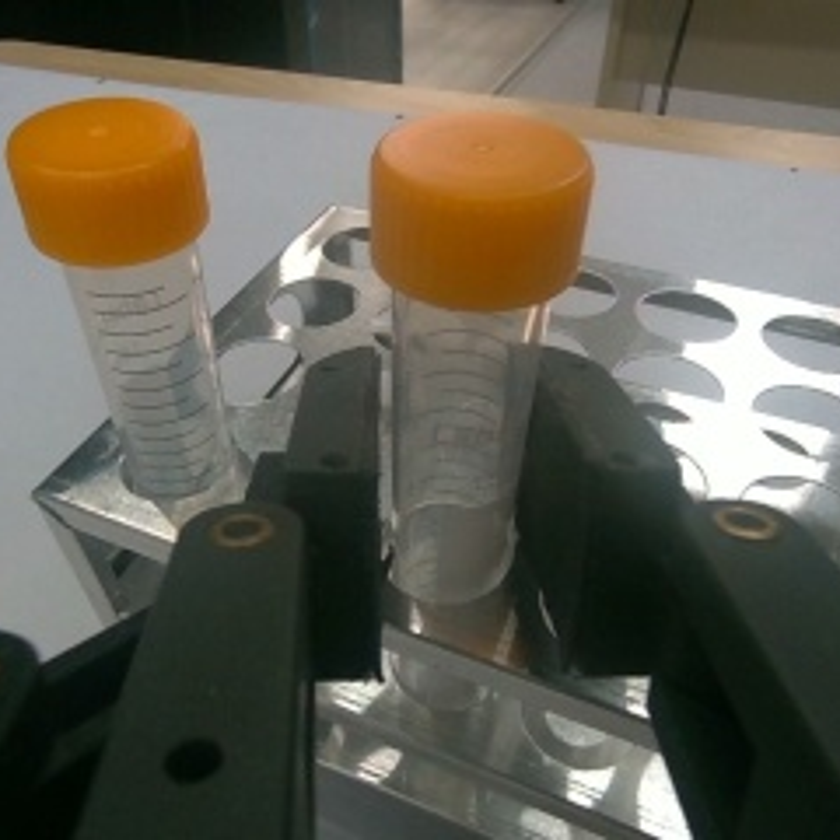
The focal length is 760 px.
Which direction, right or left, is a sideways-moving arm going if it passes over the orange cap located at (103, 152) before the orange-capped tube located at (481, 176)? Right.
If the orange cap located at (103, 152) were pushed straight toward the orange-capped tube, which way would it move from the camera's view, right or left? Right.
